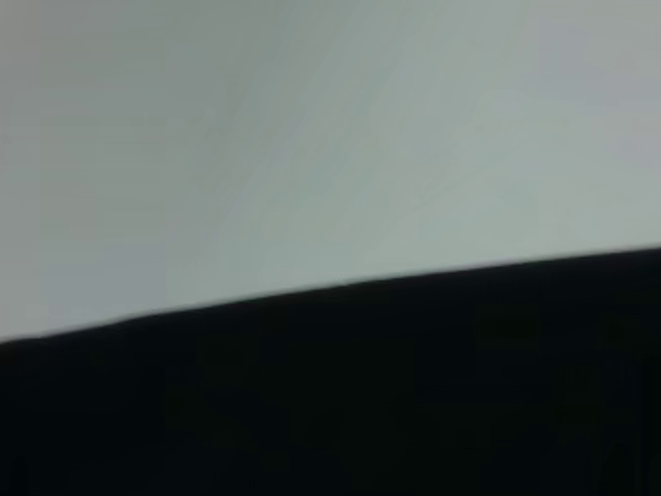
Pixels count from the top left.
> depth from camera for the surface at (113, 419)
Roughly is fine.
17 inches or so.
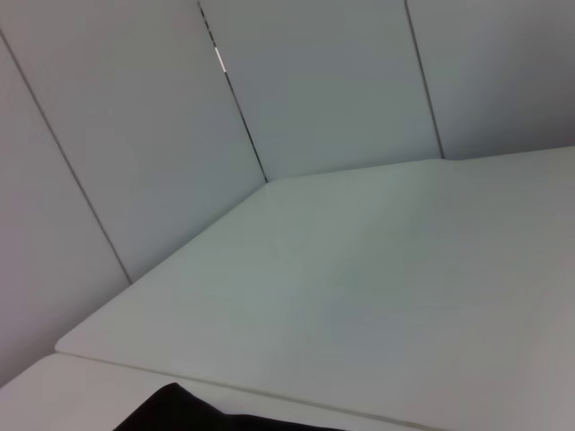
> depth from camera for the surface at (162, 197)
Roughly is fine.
40 inches or so.
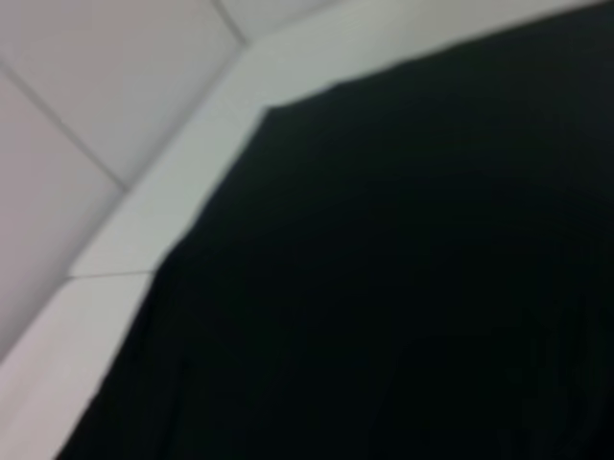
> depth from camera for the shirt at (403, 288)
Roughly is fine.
17 inches or so.
